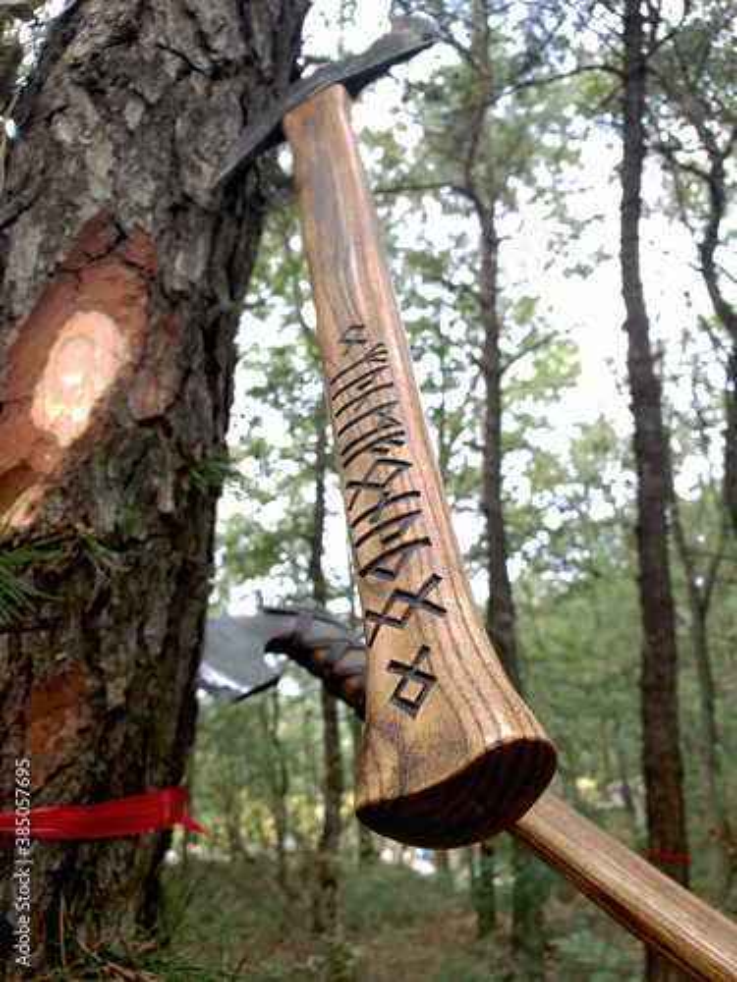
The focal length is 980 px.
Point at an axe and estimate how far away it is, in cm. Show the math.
Position in the image: (397, 499)
Edge pixels: (315, 75), (462, 841)
Span in the image = sqrt((462 - 315)^2 + (841 - 75)^2) = 780 px
Physical span: about 36.0 cm
Depth = focal length * physical span / span in the image = 980 * 36.0 / 780 = 45.2 cm
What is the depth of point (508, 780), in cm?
39.5
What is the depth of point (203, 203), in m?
0.68
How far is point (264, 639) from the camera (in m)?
0.65
